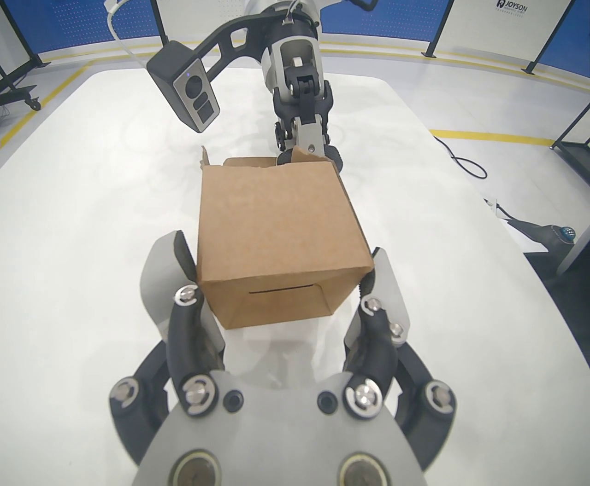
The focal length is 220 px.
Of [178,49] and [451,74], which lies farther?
[451,74]

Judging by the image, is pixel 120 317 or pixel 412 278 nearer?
pixel 120 317

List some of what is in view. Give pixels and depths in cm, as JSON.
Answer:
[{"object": "carton", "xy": [276, 229], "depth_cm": 11.0}]

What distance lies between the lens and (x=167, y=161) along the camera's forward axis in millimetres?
258

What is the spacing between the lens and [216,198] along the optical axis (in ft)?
0.390

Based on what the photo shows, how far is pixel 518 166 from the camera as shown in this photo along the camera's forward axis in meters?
1.297

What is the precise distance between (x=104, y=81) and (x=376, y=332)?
1.886 feet

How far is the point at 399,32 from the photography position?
7.468ft

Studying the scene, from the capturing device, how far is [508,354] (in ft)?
0.509

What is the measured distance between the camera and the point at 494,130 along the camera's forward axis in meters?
1.533

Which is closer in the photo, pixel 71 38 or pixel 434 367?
pixel 434 367

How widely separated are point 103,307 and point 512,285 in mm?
350

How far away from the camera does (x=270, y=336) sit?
15.6cm

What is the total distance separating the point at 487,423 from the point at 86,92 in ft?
2.137

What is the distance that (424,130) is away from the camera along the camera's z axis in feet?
1.110

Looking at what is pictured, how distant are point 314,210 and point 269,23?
7.59 inches

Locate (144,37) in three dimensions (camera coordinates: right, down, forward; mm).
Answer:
(-1448, -2225, 2136)

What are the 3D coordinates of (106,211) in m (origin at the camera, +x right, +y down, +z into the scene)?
(-0.173, -0.036, 0.211)
